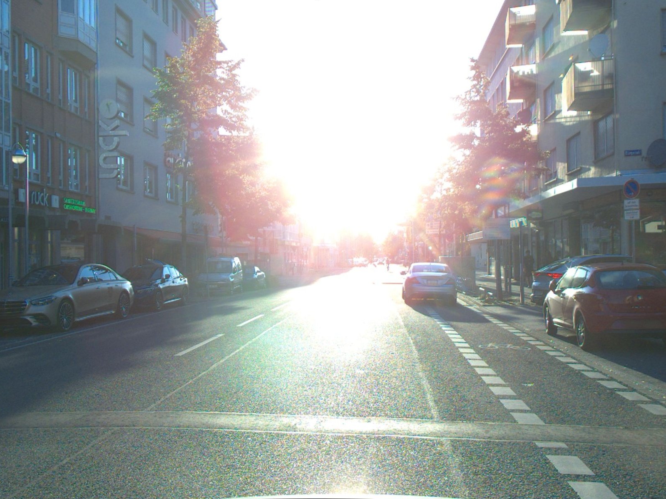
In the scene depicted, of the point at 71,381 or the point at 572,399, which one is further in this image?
the point at 71,381

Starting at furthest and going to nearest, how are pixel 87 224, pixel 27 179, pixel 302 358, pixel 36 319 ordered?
pixel 87 224 > pixel 27 179 > pixel 36 319 > pixel 302 358

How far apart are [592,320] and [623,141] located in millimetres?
14069

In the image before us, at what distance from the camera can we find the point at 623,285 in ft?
38.0

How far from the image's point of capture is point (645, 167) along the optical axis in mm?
23261

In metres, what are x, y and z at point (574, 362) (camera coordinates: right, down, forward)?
(3.98, 1.79, 11.21)

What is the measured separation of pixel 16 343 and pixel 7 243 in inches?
272

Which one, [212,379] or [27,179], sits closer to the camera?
[212,379]

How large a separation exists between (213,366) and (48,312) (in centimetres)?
625

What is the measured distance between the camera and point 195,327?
55.2 ft

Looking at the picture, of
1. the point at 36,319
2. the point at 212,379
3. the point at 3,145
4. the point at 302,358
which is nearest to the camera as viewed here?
the point at 212,379

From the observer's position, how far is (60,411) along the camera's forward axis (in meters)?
7.41

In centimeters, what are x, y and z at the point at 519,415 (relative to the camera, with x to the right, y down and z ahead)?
(197, 168, 720)

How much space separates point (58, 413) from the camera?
23.6ft

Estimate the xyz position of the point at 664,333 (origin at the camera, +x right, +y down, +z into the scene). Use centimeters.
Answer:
(534, 129, 1098)

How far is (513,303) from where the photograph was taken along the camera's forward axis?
1053 inches

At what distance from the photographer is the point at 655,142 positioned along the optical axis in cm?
2327

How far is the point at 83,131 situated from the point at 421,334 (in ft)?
56.1

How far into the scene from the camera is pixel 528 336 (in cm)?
1523

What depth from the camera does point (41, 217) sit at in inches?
888

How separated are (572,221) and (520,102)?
10.7 m

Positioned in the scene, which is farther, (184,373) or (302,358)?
(302,358)

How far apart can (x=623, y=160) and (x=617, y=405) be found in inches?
698
